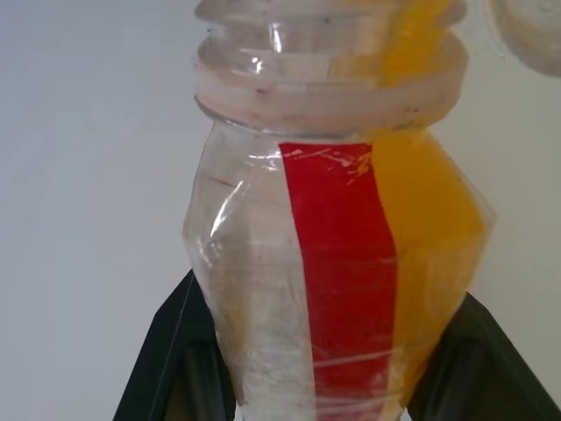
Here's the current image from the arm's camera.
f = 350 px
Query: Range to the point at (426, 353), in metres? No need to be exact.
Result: The point at (426, 353) sits about 0.06 m away.
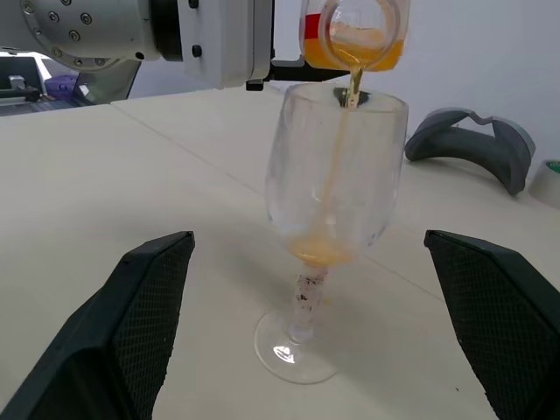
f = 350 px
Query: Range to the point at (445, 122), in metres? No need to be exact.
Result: The point at (445, 122) sits about 0.49 m away.
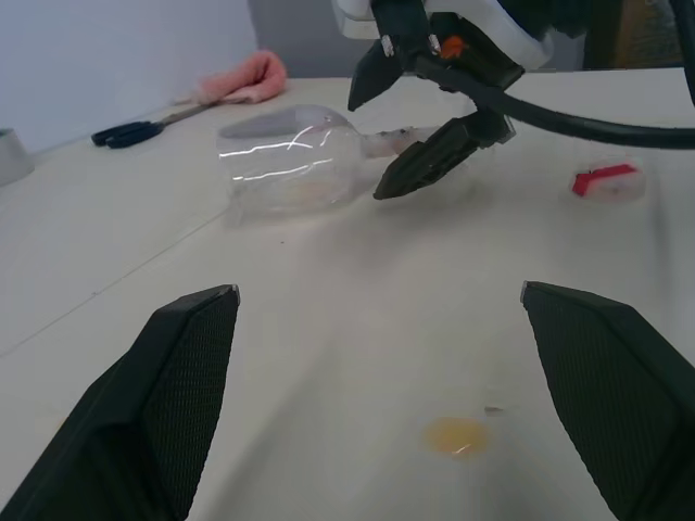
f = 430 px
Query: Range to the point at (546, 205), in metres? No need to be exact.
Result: The point at (546, 205) sits about 0.26 m away.
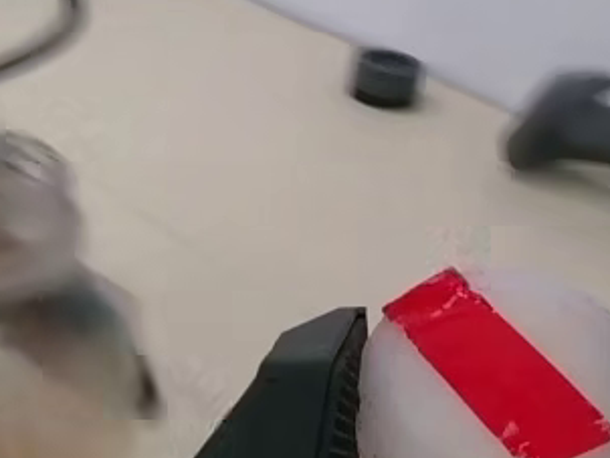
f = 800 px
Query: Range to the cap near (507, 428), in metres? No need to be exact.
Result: The cap near (507, 428) sits about 0.08 m away.
